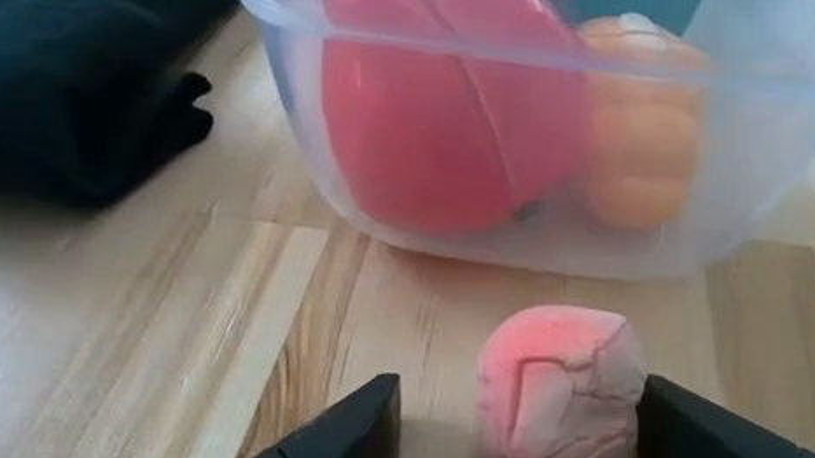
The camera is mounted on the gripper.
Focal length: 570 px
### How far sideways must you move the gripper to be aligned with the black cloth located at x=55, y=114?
left: 4.2 inches

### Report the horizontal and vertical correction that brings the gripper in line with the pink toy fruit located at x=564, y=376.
right: 0.1 inches, then up: 0.6 inches

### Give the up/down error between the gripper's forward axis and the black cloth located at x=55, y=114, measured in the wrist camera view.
up: 2.1 inches

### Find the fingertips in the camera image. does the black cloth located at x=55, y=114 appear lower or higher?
higher

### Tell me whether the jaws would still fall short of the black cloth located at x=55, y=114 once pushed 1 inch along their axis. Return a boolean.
true

